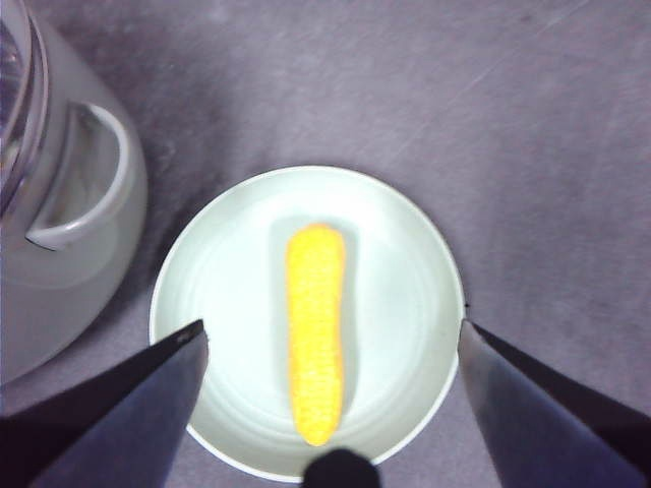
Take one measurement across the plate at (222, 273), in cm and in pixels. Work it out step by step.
True size ≈ 19.7 cm
Edges: (251, 179), (369, 458)
Size in pixels = √((369 − 251)² + (458 − 179)²) = 303 px
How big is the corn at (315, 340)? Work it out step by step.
True size ≈ 13.5 cm
Edges: (315, 224), (315, 445)
Size in pixels = 445 − 224 = 221 px
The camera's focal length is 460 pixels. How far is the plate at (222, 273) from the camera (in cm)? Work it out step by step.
Distance from the camera = focal length × true size / size in pixels = 460 × 19.7 / 303 = 29.9 cm
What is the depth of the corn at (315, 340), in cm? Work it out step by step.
Distance from the camera = focal length × true size / size in pixels = 460 × 13.5 / 221 = 28.1 cm
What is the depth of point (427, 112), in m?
0.36
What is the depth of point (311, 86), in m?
0.37
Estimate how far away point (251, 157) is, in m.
0.36
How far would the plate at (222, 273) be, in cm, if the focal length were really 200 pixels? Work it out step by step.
Distance from the camera = focal length × true size / size in pixels = 200 × 19.7 / 303 = 13.0 cm
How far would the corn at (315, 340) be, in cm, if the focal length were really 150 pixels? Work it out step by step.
Distance from the camera = focal length × true size / size in pixels = 150 × 13.5 / 221 = 9.2 cm
